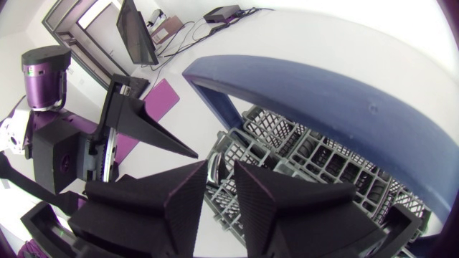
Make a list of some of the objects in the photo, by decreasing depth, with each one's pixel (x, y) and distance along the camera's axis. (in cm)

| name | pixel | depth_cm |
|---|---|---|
| black computer monitor | [132, 29] | 63.3 |
| purple mat | [162, 97] | 55.9 |

